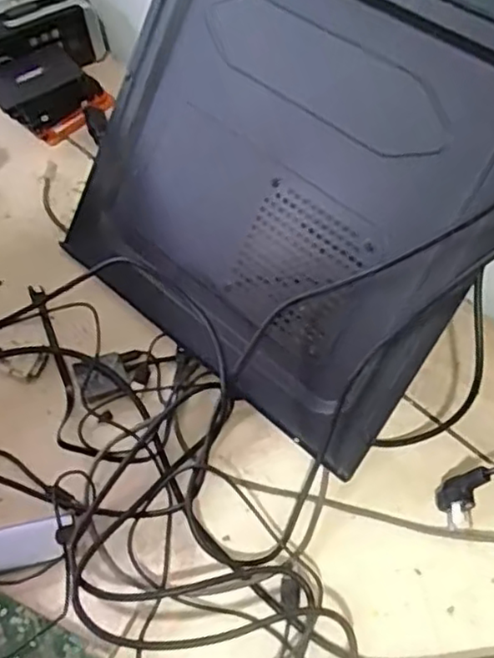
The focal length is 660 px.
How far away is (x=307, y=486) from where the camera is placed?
0.56 m

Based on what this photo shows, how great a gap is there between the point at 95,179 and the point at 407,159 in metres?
0.33

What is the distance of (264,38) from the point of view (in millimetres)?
552

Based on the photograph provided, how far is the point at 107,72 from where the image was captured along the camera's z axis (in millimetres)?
851

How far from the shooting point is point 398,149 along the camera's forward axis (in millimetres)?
499

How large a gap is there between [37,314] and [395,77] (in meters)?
0.39

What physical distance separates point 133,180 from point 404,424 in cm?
35.0

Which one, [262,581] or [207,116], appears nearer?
[262,581]

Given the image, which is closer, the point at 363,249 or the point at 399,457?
the point at 363,249

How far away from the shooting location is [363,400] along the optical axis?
0.53 meters

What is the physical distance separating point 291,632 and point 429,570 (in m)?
0.13

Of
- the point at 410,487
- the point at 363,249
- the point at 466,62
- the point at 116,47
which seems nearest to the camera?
the point at 466,62

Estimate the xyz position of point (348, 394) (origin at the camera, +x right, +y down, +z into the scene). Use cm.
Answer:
(8.4, 5.4, 53.8)

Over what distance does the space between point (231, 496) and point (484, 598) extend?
0.23m

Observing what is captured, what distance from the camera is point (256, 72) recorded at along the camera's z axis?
0.57m

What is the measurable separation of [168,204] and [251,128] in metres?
0.11

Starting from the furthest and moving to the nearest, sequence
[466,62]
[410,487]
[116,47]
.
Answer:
[116,47] → [410,487] → [466,62]

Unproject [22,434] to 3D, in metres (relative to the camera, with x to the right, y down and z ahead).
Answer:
(-0.197, 0.094, 0.590)

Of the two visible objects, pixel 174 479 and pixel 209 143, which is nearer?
pixel 174 479

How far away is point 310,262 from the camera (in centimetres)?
55.3

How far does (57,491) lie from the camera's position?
1.835 feet

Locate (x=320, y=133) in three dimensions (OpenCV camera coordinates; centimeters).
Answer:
(6.0, -15.7, 54.1)

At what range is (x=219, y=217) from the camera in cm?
60.6
